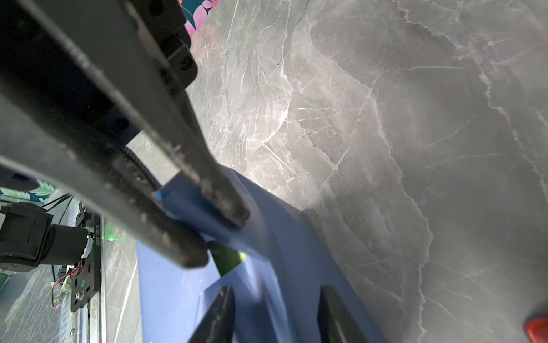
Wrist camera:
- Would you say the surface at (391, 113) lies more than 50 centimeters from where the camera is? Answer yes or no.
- no
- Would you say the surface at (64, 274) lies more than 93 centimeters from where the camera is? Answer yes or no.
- no
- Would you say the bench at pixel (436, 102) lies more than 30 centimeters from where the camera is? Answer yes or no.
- no
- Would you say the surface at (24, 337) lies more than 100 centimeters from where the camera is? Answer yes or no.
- no
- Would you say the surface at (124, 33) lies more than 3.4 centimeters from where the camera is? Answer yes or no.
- yes
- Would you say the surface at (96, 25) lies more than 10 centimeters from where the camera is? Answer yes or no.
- no
